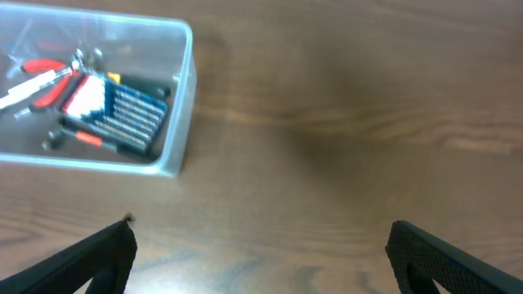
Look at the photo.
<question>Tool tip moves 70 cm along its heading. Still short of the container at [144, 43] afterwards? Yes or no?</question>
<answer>No</answer>
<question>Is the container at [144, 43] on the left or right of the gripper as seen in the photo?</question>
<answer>Left</answer>
